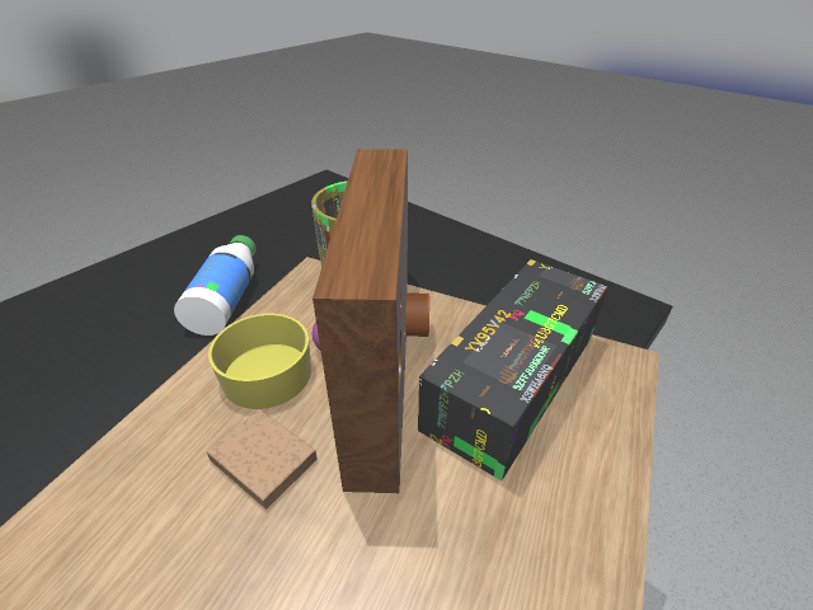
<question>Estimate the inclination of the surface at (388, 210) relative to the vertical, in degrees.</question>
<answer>~90°</answer>
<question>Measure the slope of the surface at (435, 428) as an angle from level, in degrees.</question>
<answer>~90°</answer>
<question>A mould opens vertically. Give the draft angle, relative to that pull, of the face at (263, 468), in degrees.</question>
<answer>~90°</answer>
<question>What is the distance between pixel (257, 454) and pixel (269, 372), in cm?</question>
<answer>~10 centimetres</answer>
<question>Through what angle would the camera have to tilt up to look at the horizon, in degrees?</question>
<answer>~39°</answer>
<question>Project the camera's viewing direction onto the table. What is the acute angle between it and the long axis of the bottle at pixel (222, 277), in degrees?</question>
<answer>~3°</answer>
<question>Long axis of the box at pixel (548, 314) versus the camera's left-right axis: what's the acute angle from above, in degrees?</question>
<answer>~54°</answer>
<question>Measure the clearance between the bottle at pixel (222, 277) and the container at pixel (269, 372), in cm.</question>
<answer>~3 centimetres</answer>
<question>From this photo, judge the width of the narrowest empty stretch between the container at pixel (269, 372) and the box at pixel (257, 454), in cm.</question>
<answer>~1 centimetre</answer>
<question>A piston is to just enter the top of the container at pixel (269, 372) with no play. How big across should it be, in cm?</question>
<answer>~8 centimetres</answer>
